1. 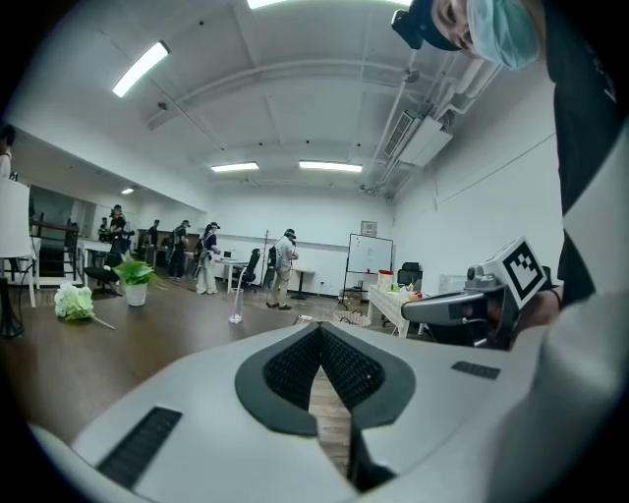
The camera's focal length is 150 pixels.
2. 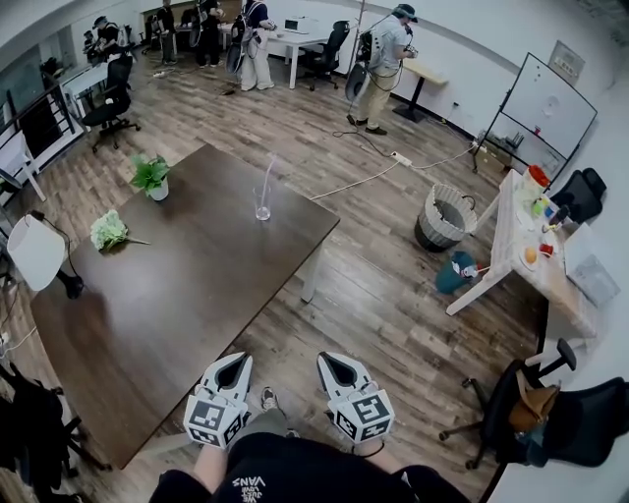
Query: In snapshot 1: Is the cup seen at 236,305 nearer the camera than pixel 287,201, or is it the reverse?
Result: the cup seen at 236,305
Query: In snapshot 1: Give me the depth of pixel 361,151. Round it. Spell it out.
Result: two hundred seventy-nine centimetres
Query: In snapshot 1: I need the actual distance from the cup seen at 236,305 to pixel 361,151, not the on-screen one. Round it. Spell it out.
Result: three hundred fifty-two centimetres
